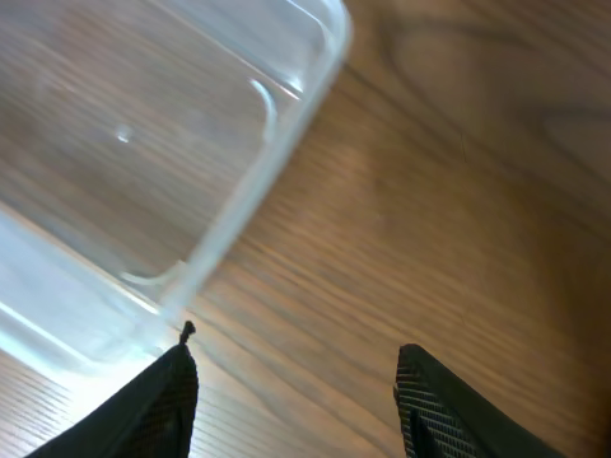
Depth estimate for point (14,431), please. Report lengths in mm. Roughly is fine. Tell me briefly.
Somewhere near 246 millimetres.

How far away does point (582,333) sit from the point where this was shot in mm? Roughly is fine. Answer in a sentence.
Point (582,333) sits about 267 millimetres away.

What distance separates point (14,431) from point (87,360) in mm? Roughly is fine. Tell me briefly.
Close to 61 millimetres.

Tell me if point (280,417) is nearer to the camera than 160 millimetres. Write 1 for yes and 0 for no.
0

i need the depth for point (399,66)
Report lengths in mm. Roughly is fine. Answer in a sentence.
The camera is 265 millimetres from point (399,66).

